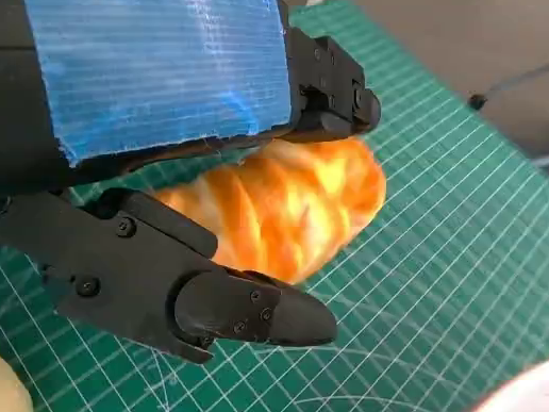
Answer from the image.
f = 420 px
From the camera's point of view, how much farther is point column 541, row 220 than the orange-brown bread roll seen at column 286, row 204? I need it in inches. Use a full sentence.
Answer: With the orange-brown bread roll seen at column 286, row 204 set to zero depth, point column 541, row 220 sits at 4.0 inches.
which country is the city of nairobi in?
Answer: nairobi is in kenya.
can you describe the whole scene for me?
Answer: a black gripper with blue tape on it is reaching over a golden, bread-like roll. the roll lies on a green mat with white grid lines. pale objects peek in at the bottom corners, and there's a grey-brown area past the mat at the top right.
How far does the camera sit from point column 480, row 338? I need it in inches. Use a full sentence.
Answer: The camera sees point column 480, row 338 at a depth of 7.9 inches.
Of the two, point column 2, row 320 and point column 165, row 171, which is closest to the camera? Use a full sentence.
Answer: Of point column 2, row 320 and point column 165, row 171, the shallower in depth is point column 2, row 320.
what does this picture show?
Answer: it shows a black robot gripper with its fingers around a golden bread-like roll on a green gridded mat.
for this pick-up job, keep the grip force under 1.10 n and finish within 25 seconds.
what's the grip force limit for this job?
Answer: 1.10 n
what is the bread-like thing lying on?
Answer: it's lying on a green mat with white grid lines.
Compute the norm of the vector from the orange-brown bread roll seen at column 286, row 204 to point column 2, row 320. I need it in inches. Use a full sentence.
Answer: The Euclidean distance from the orange-brown bread roll seen at column 286, row 204 to point column 2, row 320 measures 4.5 inches.
